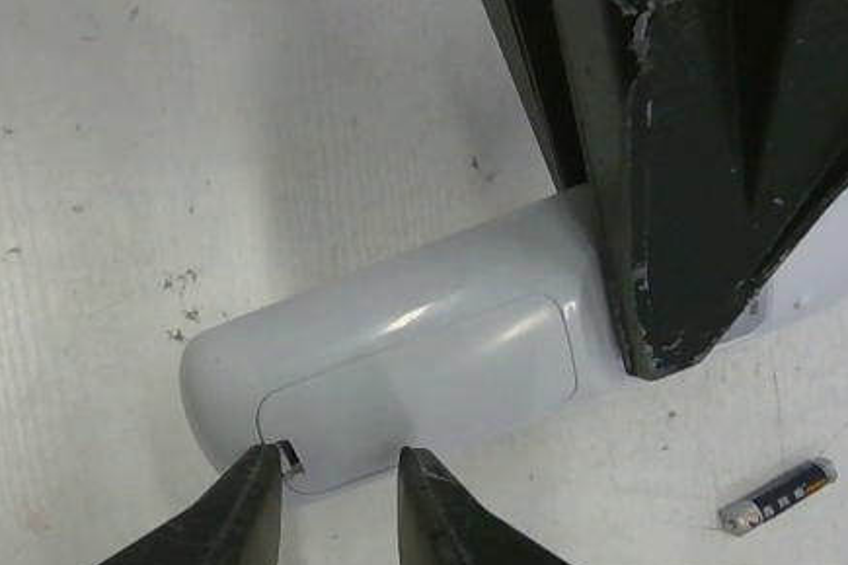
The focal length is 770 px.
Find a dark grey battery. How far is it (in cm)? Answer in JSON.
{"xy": [809, 478], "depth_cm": 25.9}
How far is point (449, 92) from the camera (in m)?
0.244
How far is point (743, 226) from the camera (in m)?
0.125
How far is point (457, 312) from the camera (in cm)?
14.0
